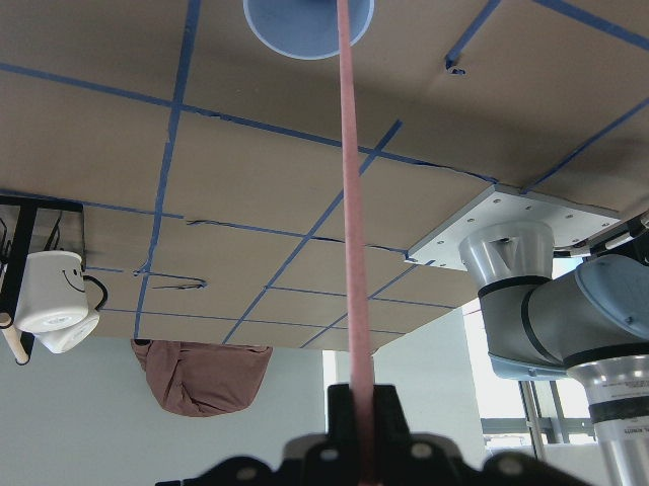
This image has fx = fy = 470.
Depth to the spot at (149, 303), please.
Roughly 40.7 in from the viewpoint.
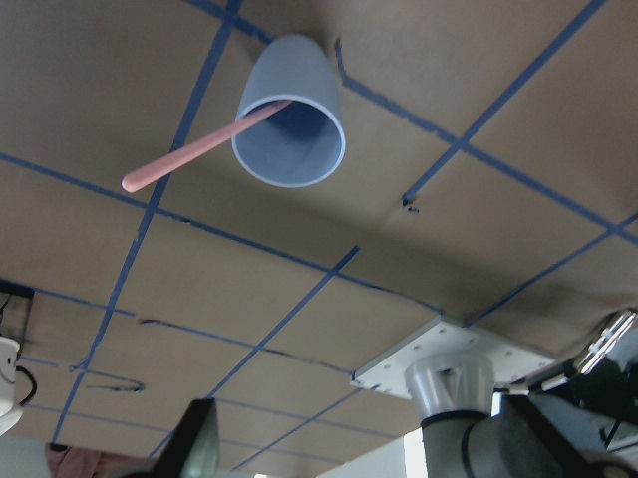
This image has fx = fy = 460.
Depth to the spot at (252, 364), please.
Roughly 32.2 in from the viewpoint.
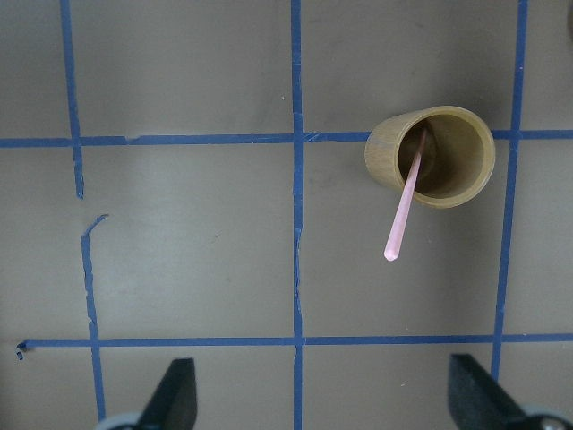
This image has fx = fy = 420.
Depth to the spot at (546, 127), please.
Roughly 17.9 in from the viewpoint.
